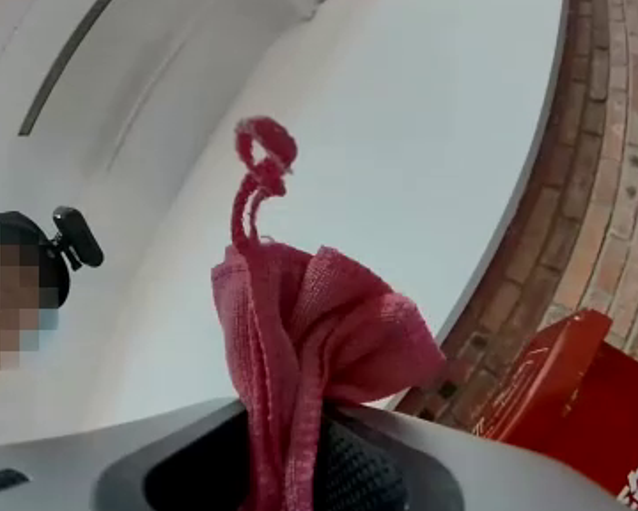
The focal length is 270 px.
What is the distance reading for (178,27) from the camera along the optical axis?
1.326 meters

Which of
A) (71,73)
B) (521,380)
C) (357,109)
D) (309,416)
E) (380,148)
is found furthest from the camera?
(71,73)

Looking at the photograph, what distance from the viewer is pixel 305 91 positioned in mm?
1057

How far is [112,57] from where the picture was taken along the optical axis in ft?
3.780

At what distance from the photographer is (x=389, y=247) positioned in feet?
1.908

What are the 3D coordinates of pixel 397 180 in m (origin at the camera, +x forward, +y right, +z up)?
(0.628, 0.190, 0.179)

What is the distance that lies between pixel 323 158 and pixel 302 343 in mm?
798

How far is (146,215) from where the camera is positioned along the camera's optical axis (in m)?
1.544

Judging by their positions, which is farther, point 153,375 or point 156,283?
point 156,283

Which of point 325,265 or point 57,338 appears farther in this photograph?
point 57,338

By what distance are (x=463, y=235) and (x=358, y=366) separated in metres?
0.475

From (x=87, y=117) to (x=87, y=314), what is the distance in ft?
4.374

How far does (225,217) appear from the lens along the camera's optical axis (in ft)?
3.532

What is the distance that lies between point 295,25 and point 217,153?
1070mm

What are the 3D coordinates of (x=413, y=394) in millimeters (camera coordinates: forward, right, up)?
(561, 223, -313)

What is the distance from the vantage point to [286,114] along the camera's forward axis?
1084 millimetres

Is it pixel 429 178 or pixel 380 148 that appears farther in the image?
pixel 380 148

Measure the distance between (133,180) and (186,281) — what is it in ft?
2.932

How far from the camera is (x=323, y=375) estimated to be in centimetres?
9.6

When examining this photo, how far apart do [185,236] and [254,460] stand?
4.575 feet

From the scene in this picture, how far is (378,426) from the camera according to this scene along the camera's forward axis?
7.8 centimetres

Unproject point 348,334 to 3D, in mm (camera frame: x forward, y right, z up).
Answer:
(102, 12, -31)

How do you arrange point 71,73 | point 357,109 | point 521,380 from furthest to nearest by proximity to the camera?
1. point 71,73
2. point 357,109
3. point 521,380
